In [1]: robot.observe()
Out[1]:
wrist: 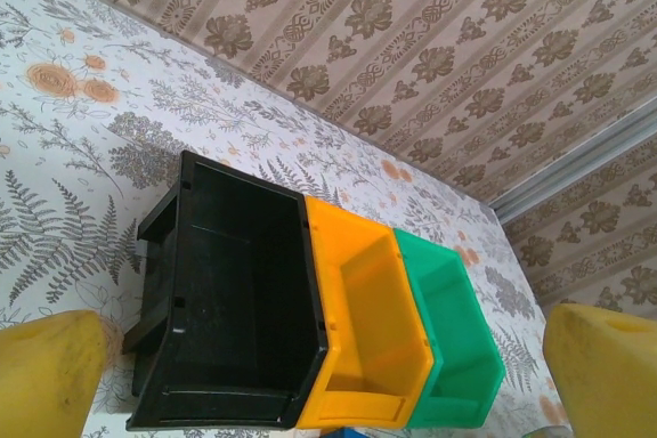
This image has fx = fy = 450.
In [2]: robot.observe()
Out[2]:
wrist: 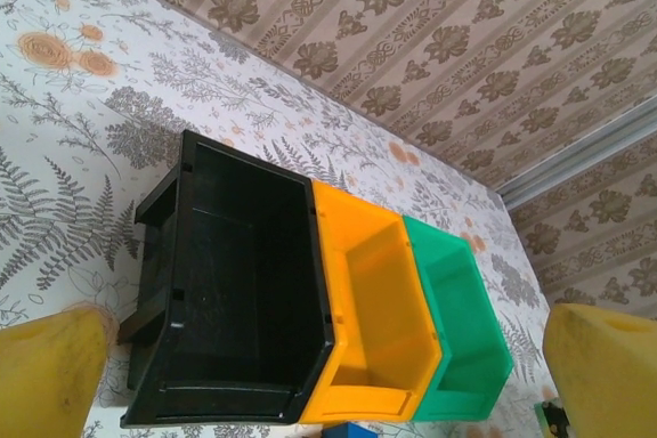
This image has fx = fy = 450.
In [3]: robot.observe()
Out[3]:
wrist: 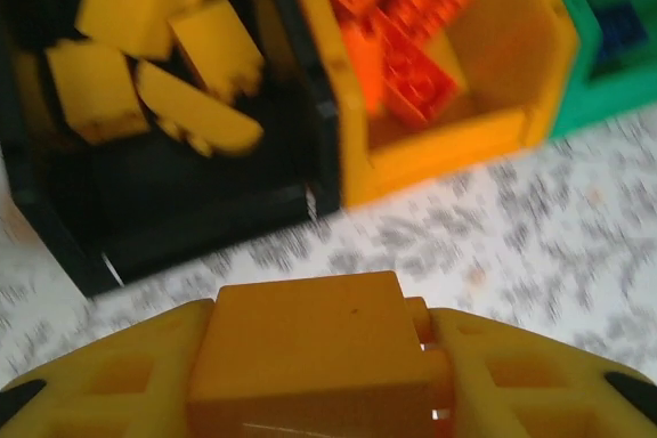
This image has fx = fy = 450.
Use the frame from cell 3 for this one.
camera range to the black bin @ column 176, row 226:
7.3 inches
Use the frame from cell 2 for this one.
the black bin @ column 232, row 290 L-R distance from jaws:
2.8 inches left
